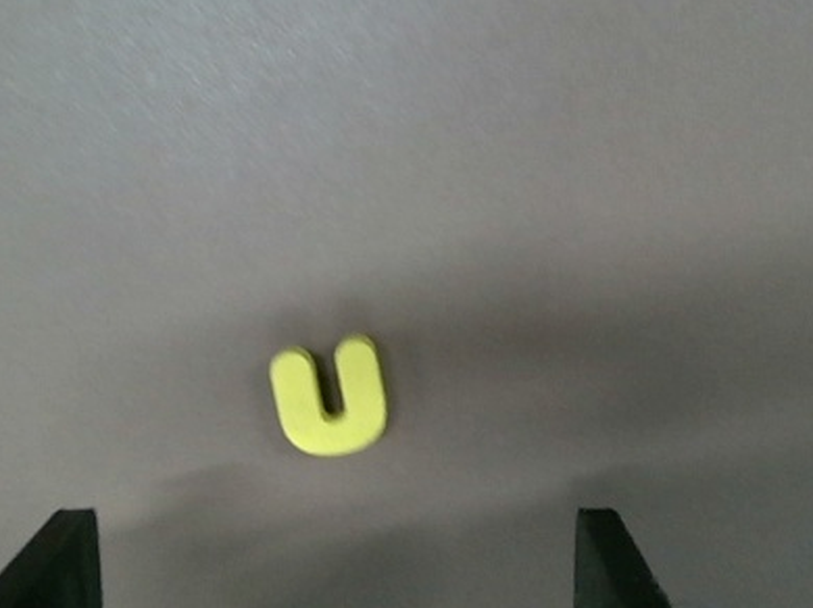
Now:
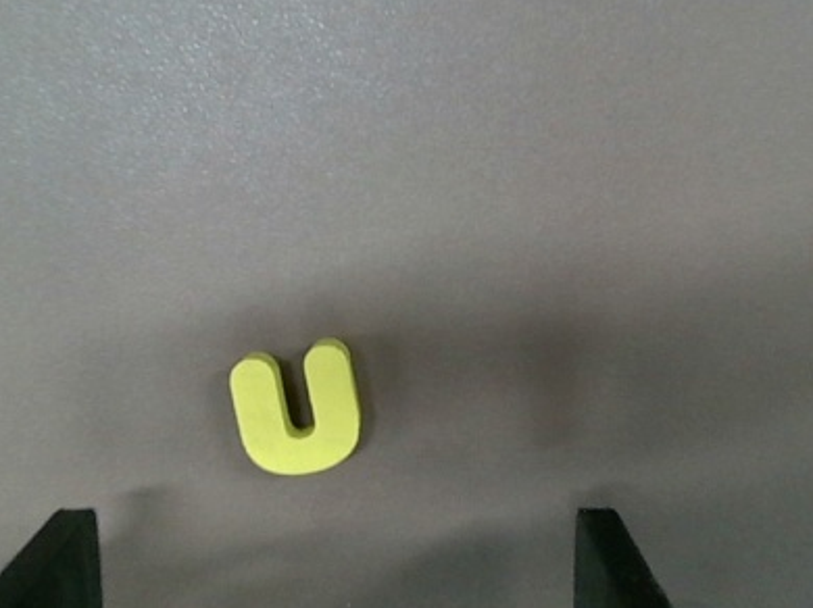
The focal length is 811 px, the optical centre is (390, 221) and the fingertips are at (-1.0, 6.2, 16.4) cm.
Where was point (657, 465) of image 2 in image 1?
[651, 448]
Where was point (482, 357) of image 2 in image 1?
[495, 351]
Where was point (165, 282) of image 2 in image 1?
[212, 284]
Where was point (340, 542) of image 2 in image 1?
[366, 515]
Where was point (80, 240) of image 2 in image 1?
[137, 248]
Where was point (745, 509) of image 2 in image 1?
[727, 488]
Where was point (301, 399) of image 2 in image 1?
[333, 389]
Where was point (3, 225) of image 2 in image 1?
[69, 235]
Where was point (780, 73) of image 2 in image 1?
[762, 100]
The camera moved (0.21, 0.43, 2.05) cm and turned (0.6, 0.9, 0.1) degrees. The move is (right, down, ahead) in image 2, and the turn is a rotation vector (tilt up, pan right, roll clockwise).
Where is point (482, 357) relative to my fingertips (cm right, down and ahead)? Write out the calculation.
Match in image 1: (495, 351)
Lens distortion: small
Corrected for the turn = (495, 351) rotated by (-0.6, -0.9, -0.1) degrees = (482, 359)
Shift in y = 359 − 357 = 2 px, too small to triangulate
Estimated depth ≈ 16.2 cm
Right of the camera = (x − centre x) × depth ÷ focal length = (482 − 390) × 16.2 ÷ 811 = 1.8 cm
Down from the camera = (y − centre y) × depth ÷ focal length = (357 − 221) × 16.2 ÷ 811 = 2.7 cm
From the fingertips = (right, down, depth) − fingertips = (1.8, 2.7, 16.2) − (-1.0, 6.2, 16.4) = (2.8, -3.5, -0.2) cm
If I closed now, would that point be between the fingertips? no
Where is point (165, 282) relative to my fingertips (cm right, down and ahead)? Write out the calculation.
Match in image 1: (212, 284)
Lens distortion: small
Corrected for the turn = (212, 284) rotated by (-0.6, -0.9, -0.1) degrees = (199, 293)
Shift in x = 199 − 165 = 34 px
Pixels from centre = 199 − 390 = -191 px
Depth = (focal length × move right − pixels from centre × move ahead) ÷ shift = (811 × 0.21 − (-191) × 2.05) ÷ 34 = (170.31 − (-391.55)) ÷ 34 = 561.86 ÷ 34 = 16.5 cm
Right of the camera = (x − centre x) × depth ÷ focal length = (165 − 390) × 16.5 ÷ 811 = -4.6 cm
Down from the camera = (y − centre y) × depth ÷ focal length = (282 − 221) × 16.5 ÷ 811 = 1.2 cm
From the fingertips = (right, down, depth) − fingertips = (-4.6, 1.2, 16.5) − (-1.0, 6.2, 16.4) = (-3.6, -5.0, 0.1) cm
If I closed now, would that point be between the fingertips? no
